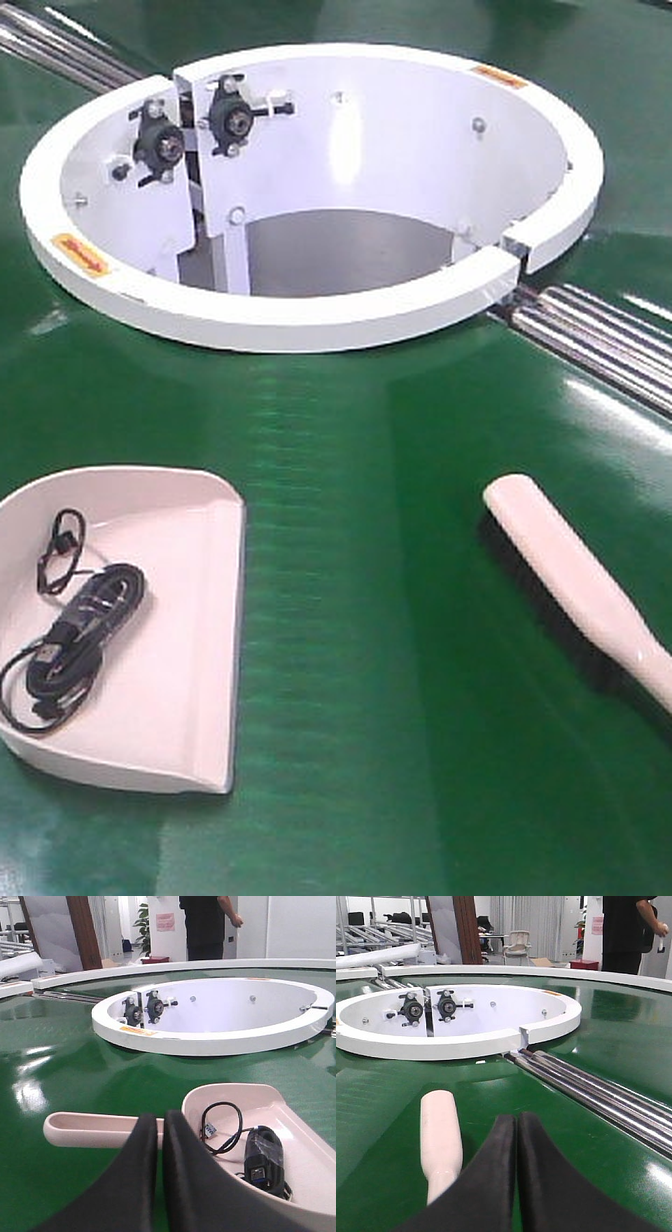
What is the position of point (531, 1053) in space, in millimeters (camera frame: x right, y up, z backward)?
(56, 20, -693)

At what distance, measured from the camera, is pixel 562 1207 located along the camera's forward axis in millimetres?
66

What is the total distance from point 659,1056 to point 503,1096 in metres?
0.351

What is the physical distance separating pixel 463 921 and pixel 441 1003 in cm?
110.7

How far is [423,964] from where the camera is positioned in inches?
82.31

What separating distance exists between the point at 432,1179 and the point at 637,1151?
239 millimetres

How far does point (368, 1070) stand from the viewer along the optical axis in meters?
0.611

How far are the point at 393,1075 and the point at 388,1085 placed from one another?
38 mm

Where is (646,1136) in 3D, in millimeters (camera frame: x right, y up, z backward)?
(174, -89, -426)

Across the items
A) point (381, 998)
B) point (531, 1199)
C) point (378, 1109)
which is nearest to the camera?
point (531, 1199)

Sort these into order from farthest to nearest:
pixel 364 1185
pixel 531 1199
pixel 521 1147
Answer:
pixel 364 1185, pixel 521 1147, pixel 531 1199

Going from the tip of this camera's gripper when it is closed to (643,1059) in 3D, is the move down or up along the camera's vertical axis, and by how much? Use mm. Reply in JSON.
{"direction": "up", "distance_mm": 34}

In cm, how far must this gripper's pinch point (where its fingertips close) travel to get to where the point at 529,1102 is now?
38.8

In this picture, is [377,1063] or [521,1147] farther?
[377,1063]

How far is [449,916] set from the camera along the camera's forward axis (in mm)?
2124

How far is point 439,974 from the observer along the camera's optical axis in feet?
5.643

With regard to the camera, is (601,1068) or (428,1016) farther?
(428,1016)

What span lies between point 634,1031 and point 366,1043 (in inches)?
23.76

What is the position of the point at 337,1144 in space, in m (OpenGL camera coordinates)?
(-0.194, -0.094, -0.417)

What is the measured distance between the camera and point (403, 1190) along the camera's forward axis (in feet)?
1.145

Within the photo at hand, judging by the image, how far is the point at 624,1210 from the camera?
2.52 inches

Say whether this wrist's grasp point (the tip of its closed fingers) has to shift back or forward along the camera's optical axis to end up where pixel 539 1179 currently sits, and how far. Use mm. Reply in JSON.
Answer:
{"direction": "back", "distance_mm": 44}

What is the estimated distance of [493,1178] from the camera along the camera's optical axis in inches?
3.08

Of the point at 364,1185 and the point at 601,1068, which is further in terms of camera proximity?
the point at 601,1068

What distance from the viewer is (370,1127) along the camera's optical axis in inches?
17.77

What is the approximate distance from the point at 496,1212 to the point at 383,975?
166.7cm

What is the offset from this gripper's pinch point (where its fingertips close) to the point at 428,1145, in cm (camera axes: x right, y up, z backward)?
(-7.3, -4.8, -20.0)
